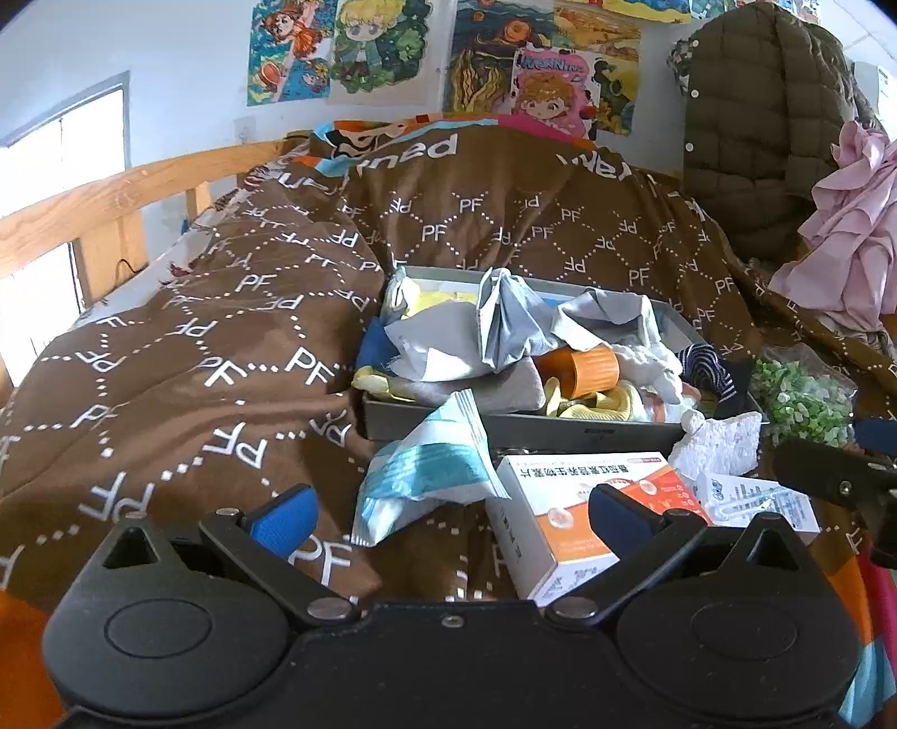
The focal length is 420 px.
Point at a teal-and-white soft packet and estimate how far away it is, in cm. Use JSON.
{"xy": [425, 465], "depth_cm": 20.9}
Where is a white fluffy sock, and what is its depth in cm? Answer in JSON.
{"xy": [717, 442], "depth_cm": 28.3}
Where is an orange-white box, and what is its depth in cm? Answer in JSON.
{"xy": [567, 511], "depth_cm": 20.7}
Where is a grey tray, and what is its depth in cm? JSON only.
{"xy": [504, 429], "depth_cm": 28.5}
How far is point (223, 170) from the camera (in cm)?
58.7
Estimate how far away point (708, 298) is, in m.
0.54
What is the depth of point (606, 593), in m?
0.06
